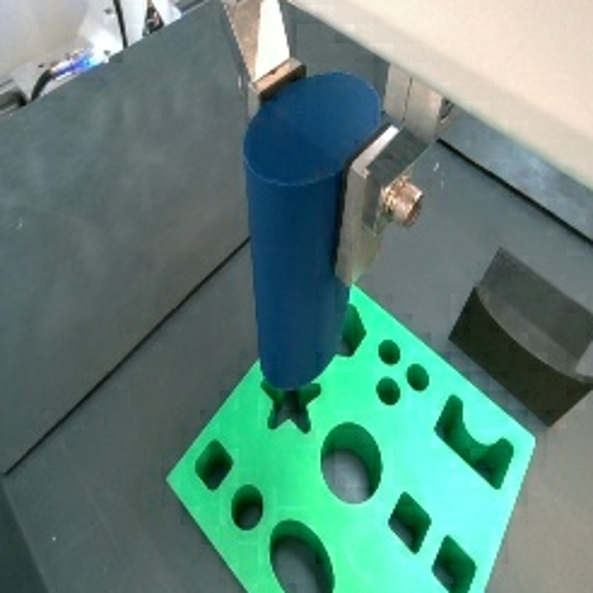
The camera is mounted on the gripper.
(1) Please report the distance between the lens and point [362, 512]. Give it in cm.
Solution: Its depth is about 30.4 cm.
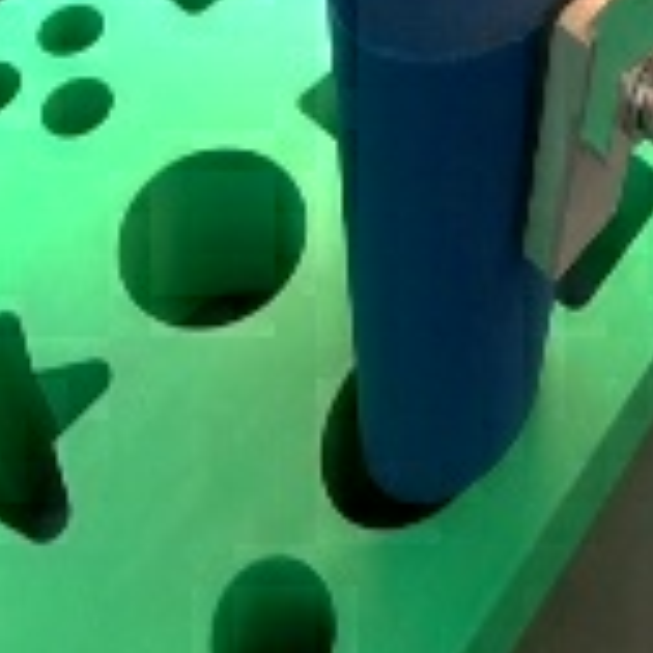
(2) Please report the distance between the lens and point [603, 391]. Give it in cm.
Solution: Its depth is about 19.8 cm.
